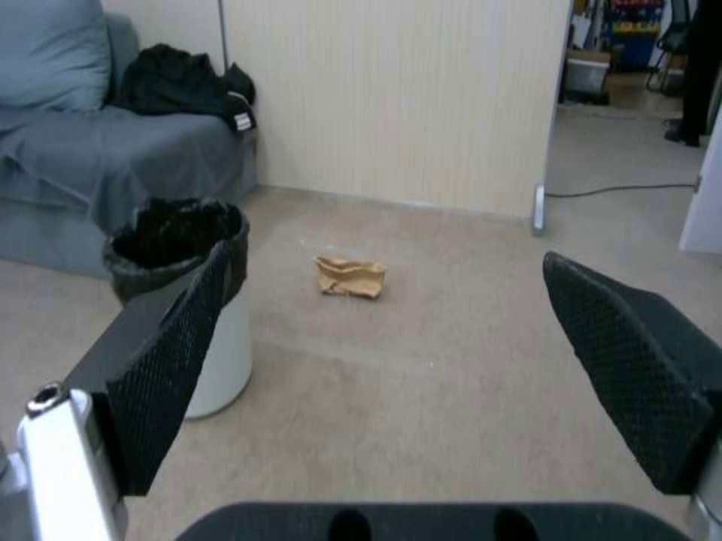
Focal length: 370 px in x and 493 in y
the brown paper span (cm): 18.2
the brown paper depth value (cm): 102.2
